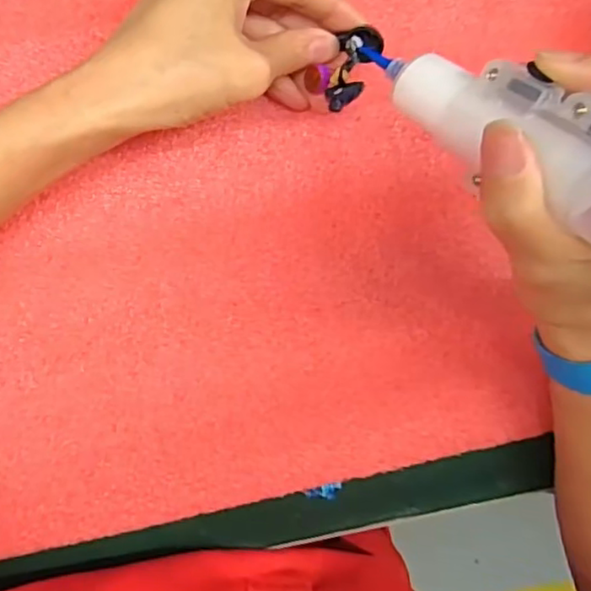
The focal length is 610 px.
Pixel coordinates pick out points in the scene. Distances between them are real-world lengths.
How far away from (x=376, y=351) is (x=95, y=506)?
144 millimetres

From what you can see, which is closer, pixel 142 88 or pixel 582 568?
pixel 142 88

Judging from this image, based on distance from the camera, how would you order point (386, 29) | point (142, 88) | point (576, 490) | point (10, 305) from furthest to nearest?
point (576, 490) > point (386, 29) > point (10, 305) > point (142, 88)

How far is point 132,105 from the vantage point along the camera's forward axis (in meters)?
0.201

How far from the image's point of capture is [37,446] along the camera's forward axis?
26.0 cm

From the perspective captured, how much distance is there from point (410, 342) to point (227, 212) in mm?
105

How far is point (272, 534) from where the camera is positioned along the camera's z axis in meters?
0.304

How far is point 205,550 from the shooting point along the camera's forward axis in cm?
29.6

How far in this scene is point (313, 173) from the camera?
0.922 feet

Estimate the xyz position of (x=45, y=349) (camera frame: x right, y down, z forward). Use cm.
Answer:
(-11.1, 2.4, 25.7)

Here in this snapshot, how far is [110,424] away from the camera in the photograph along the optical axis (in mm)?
267

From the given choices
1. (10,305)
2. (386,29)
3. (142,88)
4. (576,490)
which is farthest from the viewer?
(576,490)

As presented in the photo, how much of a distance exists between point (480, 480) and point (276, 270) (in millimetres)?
148

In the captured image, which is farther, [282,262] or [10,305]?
[282,262]

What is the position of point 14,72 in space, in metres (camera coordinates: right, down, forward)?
(-0.123, -0.098, 0.242)

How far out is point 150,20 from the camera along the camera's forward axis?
0.200m

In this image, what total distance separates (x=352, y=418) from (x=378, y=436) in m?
0.015

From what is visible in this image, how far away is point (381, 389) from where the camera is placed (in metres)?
0.299

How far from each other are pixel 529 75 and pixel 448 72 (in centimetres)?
3.1

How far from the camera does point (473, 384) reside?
313mm

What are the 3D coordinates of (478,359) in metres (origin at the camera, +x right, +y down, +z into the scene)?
(0.083, 0.028, 0.312)

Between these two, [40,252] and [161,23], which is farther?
[40,252]

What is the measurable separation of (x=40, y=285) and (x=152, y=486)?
0.335 ft
